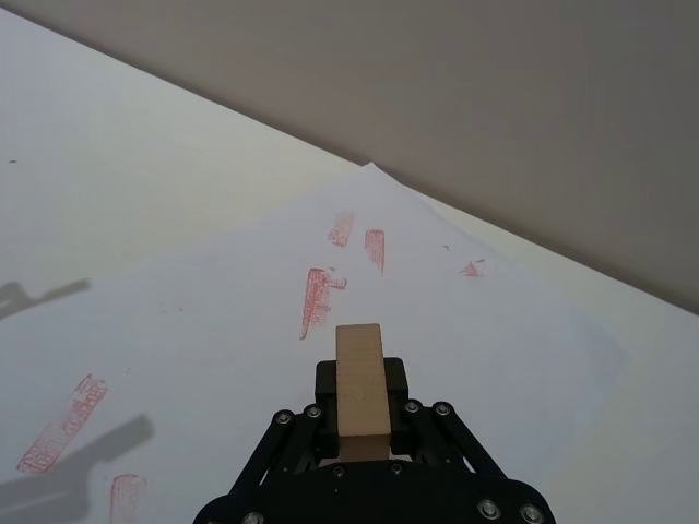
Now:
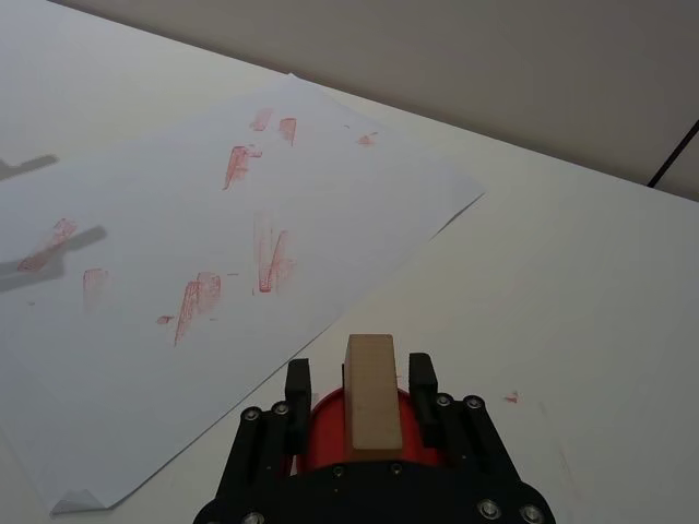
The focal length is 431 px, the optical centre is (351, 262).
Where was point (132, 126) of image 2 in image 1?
[184, 228]
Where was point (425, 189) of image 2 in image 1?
[552, 352]
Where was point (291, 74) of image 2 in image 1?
[371, 165]
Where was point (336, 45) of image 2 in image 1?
[439, 143]
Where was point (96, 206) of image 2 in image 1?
[134, 357]
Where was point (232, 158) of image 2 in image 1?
[309, 288]
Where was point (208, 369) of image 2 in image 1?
out of view
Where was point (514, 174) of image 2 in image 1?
[656, 334]
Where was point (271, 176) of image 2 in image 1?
[359, 320]
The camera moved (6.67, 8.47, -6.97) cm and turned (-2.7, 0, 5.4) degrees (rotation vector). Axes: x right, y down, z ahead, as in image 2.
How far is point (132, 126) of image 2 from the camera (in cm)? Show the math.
In image 1: (184, 228)
Lens distortion: small
Without the rotation = (184, 228) rotated by (2.7, 0, -5.4) degrees = (180, 223)
Disparity in y = 223 - 126 = 97 px
Pixels from centre = 223 - 262 = -39 px
Depth = (focal length * move down - pixels from centre * move ahead) / disparity = (431 * 8.47 - (-39) * (-6.97)) / 97 = (3650.57 - 271.83) / 97 = 3378.74 / 97 = 34.8 cm
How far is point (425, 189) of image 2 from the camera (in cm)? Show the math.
In image 1: (552, 352)
Lens distortion: small
Without the rotation = (552, 352) rotated by (2.7, 0, -5.4) degrees = (557, 312)
Disparity in x = 557 - 425 = 132 px
Pixels from centre = 557 - 351 = 206 px
Depth = (focal length * move right - pixels from centre * move ahead) / disparity = (431 * 6.67 - 206 * (-6.97)) / 132 = (2874.77 - (-1435.82)) / 132 = 4310.59 / 132 = 32.7 cm
